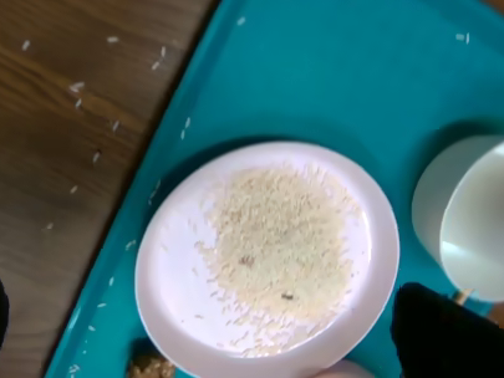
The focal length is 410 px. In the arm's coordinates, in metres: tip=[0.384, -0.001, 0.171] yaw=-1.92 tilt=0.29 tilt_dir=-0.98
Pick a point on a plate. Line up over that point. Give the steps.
Plate: at (207, 345)
Spot straight below the gripper: (154, 150)
Offset right in the picture ≈ 0.037 m
Offset up in the picture ≈ -0.149 m
Picture right, in the arm's axes = (cos(yaw), sin(yaw)) = (cos(-1.92), sin(-1.92)) = (-0.342, -0.940)
Picture up, in the arm's axes = (-sin(yaw), cos(yaw)) = (0.940, -0.342)
Move = offset right × picture right + offset up × picture up = 0.037 × (-0.342, -0.940) + (-0.149) × (0.940, -0.342) = (-0.153, 0.016) m
Goal = tip + move = (0.384, -0.001) + (-0.153, 0.016) = (0.231, 0.015) m
Length of the move = √((-0.153)² + 0.016²) = 0.154 m
Already lined up (within 0.02 m)? 0.154 ≥ 0.02, so no
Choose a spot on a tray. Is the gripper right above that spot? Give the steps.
Tray: at (370, 66)
Spot straight below the gripper: (154, 150)
Offset right in the picture ≈ 0.148 m
Offset up in the picture ≈ 0.054 m
Picture right, in the arm's axes = (cos(yaw), sin(yaw)) = (cos(-1.92), sin(-1.92)) = (-0.342, -0.940)
Picture up, in the arm's axes = (-sin(yaw), cos(yaw)) = (0.940, -0.342)
Move = offset right × picture right + offset up × picture up = 0.148 × (-0.342, -0.940) + 0.054 × (0.940, -0.342) = (0.000, -0.158) m
Goal = tip + move = (0.384, -0.001) + (0.000, -0.158) = (0.384, -0.159) m
Length of the move = √(0.000² + (-0.158)²) = 0.158 m
Lined up (within 0.02 m)? 0.158 ≥ 0.02, so no
